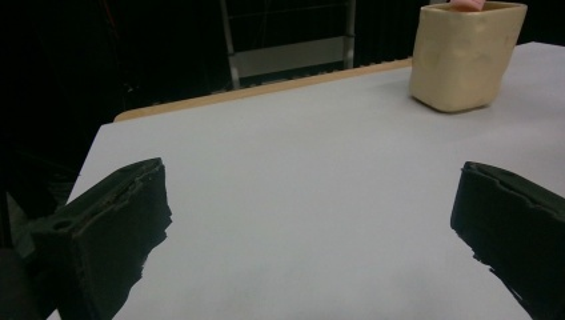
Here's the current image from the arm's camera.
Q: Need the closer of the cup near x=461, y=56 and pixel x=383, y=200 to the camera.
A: Pixel x=383, y=200 is the nearer one.
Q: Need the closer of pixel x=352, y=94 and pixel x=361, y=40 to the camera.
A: Pixel x=352, y=94 is the nearer one.
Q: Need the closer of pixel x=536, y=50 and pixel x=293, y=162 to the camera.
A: Pixel x=293, y=162 is the nearer one.
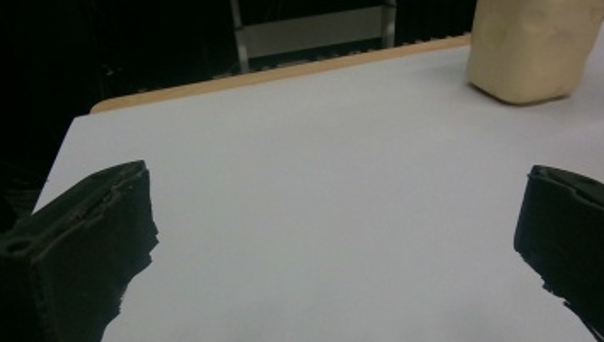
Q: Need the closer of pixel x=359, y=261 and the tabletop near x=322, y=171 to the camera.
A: Pixel x=359, y=261 is the nearer one.
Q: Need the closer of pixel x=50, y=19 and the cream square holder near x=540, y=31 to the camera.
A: The cream square holder near x=540, y=31 is the nearer one.
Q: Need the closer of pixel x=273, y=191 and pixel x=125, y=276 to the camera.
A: Pixel x=125, y=276 is the nearer one.
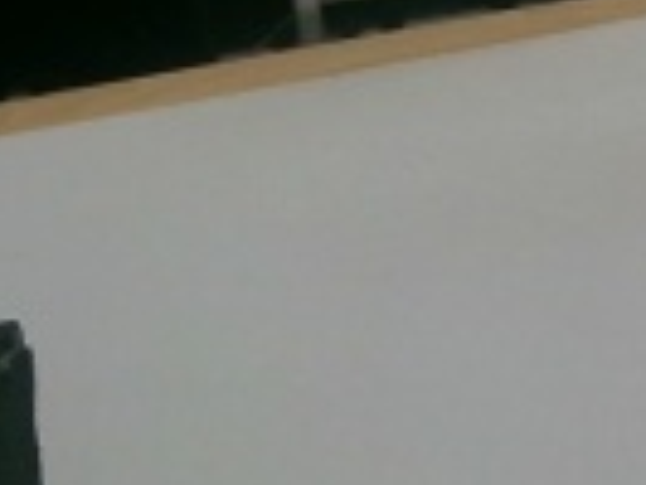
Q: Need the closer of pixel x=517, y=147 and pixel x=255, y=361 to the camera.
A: Pixel x=255, y=361 is the nearer one.
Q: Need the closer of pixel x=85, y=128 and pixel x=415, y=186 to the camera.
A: Pixel x=415, y=186 is the nearer one.
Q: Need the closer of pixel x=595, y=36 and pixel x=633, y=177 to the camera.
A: Pixel x=633, y=177 is the nearer one.
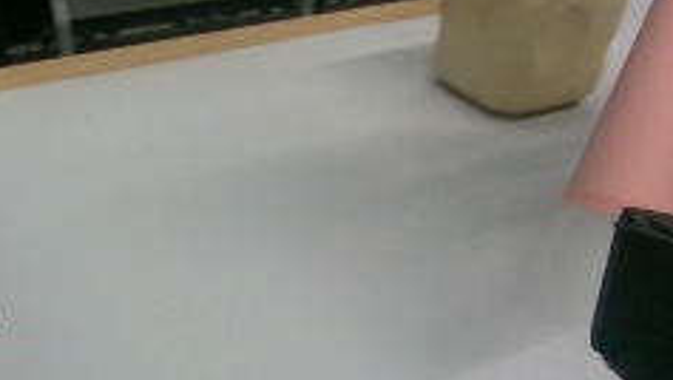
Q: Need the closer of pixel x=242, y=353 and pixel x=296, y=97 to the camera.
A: Pixel x=242, y=353 is the nearer one.
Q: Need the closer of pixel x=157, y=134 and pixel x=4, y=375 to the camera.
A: Pixel x=4, y=375 is the nearer one.
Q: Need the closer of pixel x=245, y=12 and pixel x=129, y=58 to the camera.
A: Pixel x=129, y=58 is the nearer one.
